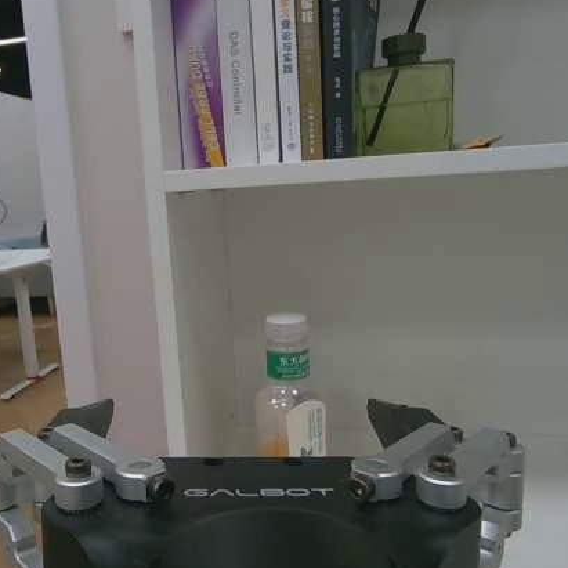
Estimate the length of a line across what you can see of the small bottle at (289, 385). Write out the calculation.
Physical size: about 4.1 cm
Edge pixels: (264, 385), (307, 385)
Size in the image = 307 - 264 = 43 px
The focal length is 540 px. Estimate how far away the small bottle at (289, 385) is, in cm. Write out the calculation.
Distance = focal length * physical size / size in the image = 540 * 4.1 / 43 = 51.5 cm
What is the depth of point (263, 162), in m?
0.51
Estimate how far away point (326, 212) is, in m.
0.69
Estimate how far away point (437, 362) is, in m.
0.69
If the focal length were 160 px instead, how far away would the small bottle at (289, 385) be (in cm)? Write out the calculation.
Distance = focal length * physical size / size in the image = 160 * 4.1 / 43 = 15.3 cm
